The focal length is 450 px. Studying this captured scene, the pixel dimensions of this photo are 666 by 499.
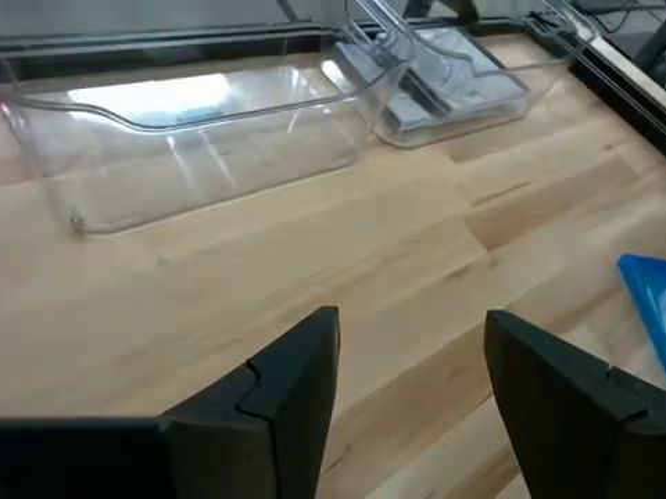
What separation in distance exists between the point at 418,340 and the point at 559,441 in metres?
0.235

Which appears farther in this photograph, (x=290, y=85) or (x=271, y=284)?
(x=290, y=85)

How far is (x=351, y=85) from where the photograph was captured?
0.455 metres

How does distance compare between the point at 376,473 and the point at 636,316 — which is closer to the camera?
the point at 376,473

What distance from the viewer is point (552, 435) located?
0.073m

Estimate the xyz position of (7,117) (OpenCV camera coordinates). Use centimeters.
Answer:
(-21.2, -8.7, 31.6)

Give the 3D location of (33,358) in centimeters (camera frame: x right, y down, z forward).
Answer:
(-15.1, 5.6, 24.3)

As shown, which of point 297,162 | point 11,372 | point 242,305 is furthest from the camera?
point 297,162

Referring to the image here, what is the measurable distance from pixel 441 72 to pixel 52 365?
1.258 feet

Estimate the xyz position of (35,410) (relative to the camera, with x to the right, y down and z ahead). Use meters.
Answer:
(-0.142, 0.078, 0.229)

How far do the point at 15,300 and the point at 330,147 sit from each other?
0.797 feet

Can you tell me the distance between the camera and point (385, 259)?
336mm

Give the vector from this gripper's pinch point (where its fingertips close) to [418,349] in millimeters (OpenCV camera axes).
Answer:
(37, 48, 191)

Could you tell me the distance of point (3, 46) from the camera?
0.343 meters

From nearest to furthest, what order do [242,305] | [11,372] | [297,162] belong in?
[11,372] → [242,305] → [297,162]

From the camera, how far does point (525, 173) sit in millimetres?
447

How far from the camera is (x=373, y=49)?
0.453 m

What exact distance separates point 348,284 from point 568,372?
0.248 meters

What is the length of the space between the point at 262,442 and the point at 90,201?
292mm

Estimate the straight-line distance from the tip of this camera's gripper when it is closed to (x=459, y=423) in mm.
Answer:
199

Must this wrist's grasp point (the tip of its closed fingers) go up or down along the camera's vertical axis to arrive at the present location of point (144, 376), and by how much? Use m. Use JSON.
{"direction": "down", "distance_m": 0.048}

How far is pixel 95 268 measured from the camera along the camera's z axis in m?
0.279

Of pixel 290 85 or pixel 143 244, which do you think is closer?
pixel 143 244

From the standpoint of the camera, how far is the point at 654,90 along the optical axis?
643 millimetres

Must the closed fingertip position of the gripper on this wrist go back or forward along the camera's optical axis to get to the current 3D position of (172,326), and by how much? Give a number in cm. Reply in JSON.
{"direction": "forward", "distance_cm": 16.2}

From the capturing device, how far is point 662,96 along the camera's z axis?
64.2cm

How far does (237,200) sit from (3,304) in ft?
0.484
